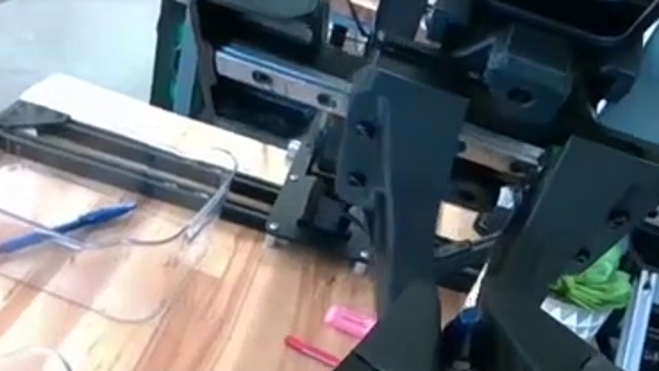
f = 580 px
The camera sees the blue pen at (59, 227) at a depth of 24.4 inches.
Relative to the camera, the surface at (213, 329) sits at a depth of 22.1 inches.
The surface at (58, 170) sits 27.3 inches from the camera.
The camera is separated from the surface at (324, 261) by 26.8 inches.
In this image, the depth of the surface at (383, 361) is roughly 2.8 inches.
Of the surface at (120, 355) and the surface at (590, 234), the more remote from the camera is the surface at (120, 355).
The photo places the surface at (408, 65) at a depth of 6.4 inches.
The surface at (324, 261) and the blue pen at (59, 227) are 10.8 inches apart.
